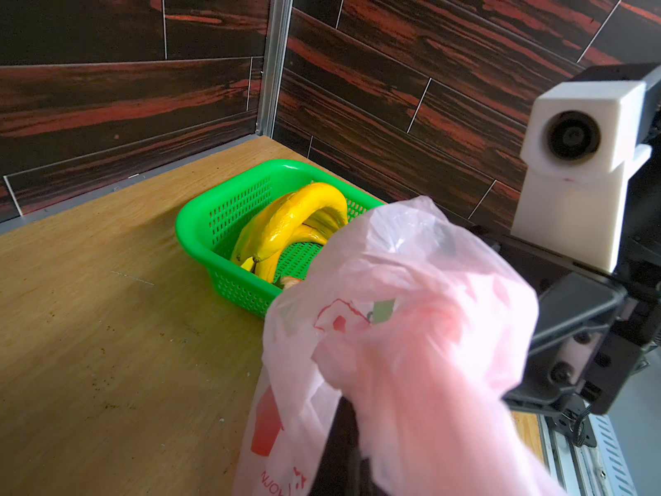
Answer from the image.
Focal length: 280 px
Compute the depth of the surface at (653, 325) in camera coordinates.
About 4 inches
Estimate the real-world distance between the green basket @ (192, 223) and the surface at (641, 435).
About 28 inches
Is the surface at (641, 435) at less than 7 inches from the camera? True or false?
False
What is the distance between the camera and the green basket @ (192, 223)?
About 12 inches
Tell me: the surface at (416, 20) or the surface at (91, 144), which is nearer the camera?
The surface at (91, 144)
